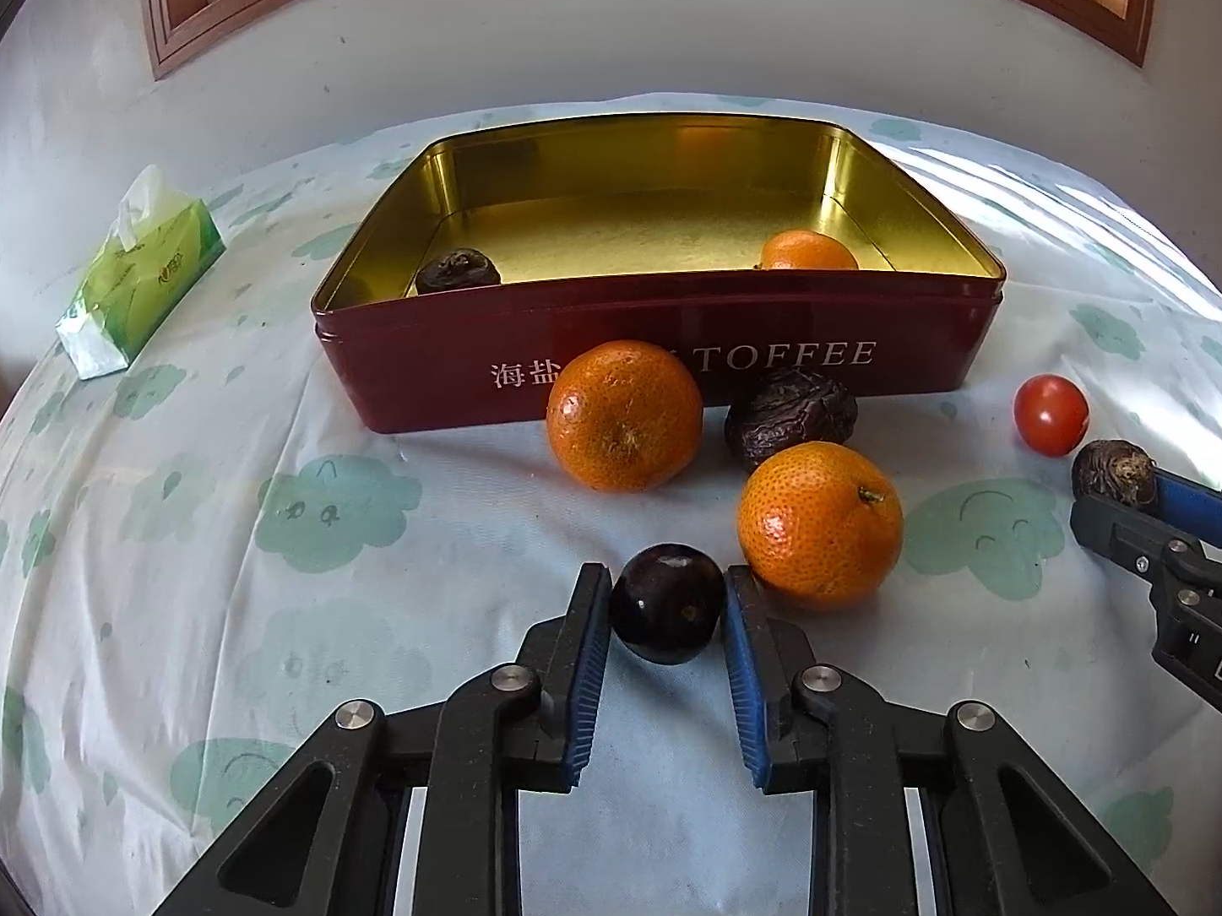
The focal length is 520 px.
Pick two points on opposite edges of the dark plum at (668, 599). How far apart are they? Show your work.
Real size ≈ 2.8 cm
Endpoints: (643, 659), (691, 547)
Apparent size = √((691 - 643)² + (659 - 547)²) = 122 px
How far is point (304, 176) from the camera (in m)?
0.36
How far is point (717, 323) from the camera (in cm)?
14.4
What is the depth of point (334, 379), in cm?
17.9
